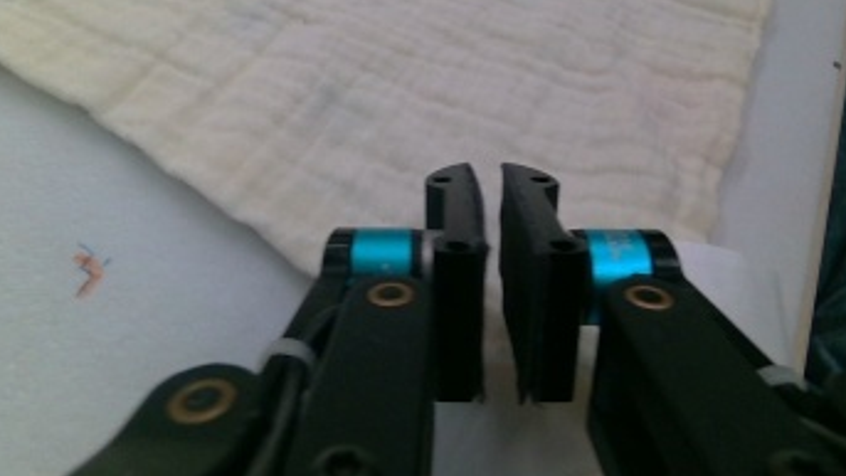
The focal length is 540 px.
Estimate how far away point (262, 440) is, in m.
0.054
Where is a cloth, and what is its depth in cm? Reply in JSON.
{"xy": [326, 43], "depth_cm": 16.7}
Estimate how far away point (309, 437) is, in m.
0.049
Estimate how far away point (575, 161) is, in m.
0.148
